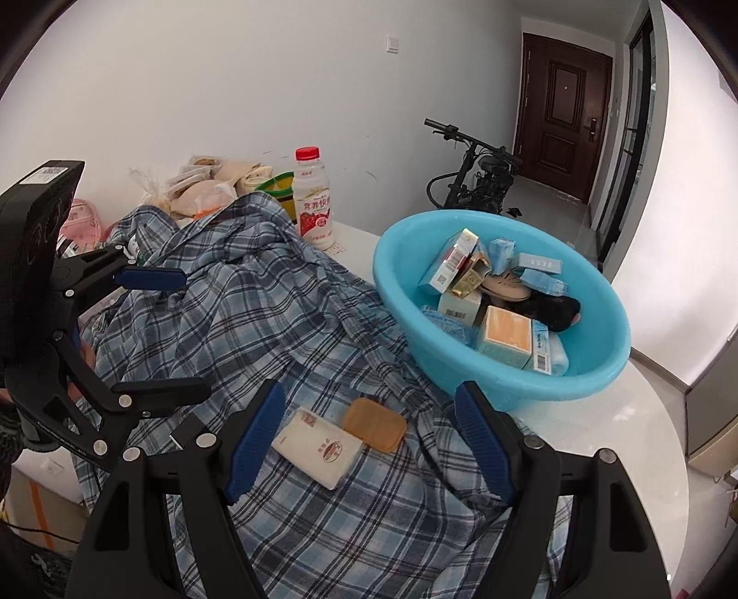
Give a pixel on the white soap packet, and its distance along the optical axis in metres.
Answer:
(318, 452), 0.240 metres

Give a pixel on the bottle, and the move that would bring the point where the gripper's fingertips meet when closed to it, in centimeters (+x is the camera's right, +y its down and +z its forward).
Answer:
(313, 202), offset (-9.2, -21.6, 32.1)

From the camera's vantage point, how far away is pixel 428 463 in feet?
0.759

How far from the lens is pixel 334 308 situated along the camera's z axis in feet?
1.279

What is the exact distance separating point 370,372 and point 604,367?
0.826 ft

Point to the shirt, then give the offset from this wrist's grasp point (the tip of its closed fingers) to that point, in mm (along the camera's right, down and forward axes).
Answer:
[258, 314], offset (-147, -30, 233)

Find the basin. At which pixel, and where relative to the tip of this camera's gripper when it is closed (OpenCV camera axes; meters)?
(502,303), offset (0.169, -0.043, 0.200)

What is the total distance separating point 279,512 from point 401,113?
5.033ft

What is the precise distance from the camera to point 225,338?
321 mm

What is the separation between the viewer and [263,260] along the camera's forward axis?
41.7 cm

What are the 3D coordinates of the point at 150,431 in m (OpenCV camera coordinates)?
(-0.268, 0.150, 0.249)

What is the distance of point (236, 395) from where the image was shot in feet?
0.960

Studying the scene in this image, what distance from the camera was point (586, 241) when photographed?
2.057m

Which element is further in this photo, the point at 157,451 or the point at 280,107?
the point at 280,107

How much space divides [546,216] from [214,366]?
3059 mm

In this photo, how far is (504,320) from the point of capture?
0.298m

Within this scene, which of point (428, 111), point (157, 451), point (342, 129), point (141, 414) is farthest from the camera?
point (428, 111)

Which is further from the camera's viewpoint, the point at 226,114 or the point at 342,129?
the point at 342,129

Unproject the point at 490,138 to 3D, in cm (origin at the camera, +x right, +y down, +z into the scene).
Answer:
(121.7, -169.3, 225.7)

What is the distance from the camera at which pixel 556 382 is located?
0.541 ft

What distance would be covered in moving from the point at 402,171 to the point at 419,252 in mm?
1268
